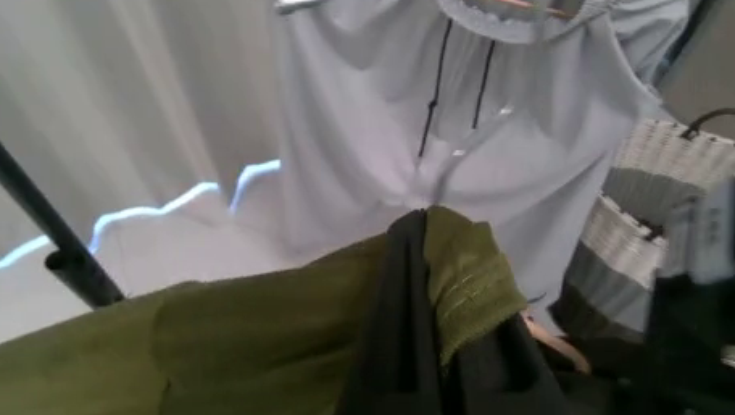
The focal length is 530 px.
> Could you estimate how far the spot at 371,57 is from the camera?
Around 64.2 cm
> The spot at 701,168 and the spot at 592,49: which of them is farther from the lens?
The spot at 701,168
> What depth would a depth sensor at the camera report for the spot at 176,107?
Around 127.5 cm
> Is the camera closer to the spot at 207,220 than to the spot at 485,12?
No
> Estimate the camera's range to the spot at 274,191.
Around 153.4 cm
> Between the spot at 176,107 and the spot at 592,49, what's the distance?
Around 103.3 cm
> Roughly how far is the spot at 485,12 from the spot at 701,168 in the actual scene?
Around 82.9 cm
